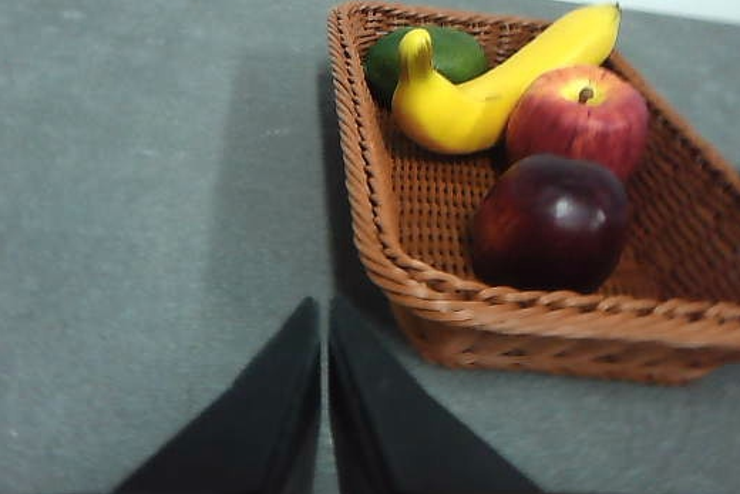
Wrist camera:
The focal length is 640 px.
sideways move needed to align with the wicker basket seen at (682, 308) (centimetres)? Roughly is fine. 12 centimetres right
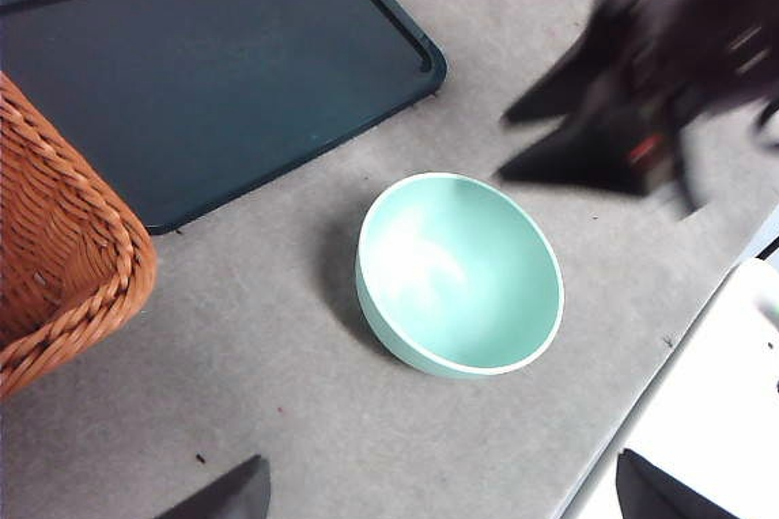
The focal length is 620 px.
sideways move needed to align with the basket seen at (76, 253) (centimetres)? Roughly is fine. 16 centimetres left
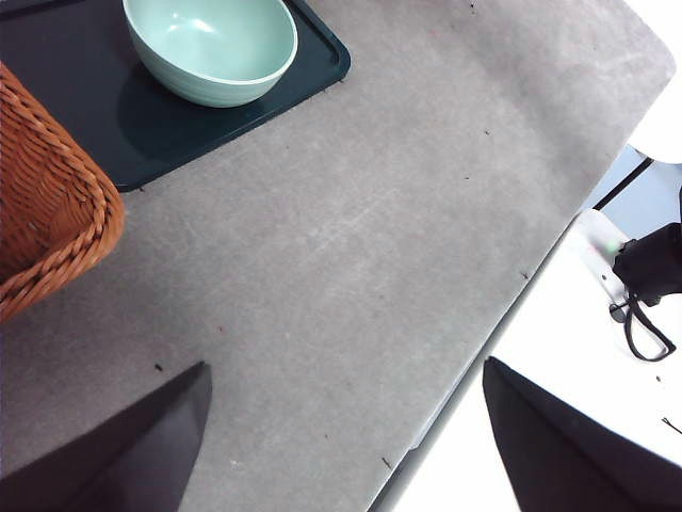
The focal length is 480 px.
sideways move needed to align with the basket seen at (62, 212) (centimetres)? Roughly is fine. 16 centimetres left
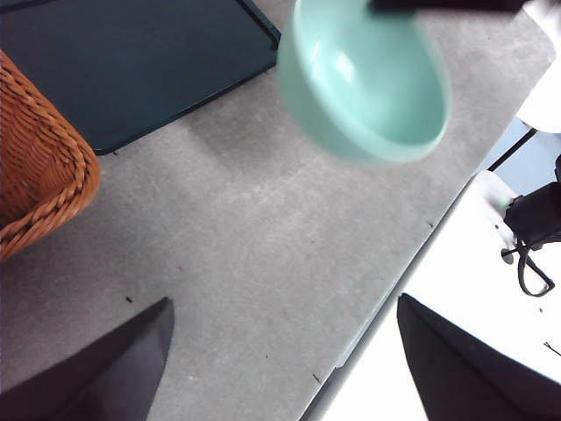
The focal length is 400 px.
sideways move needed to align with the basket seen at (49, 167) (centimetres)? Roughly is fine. 16 centimetres left
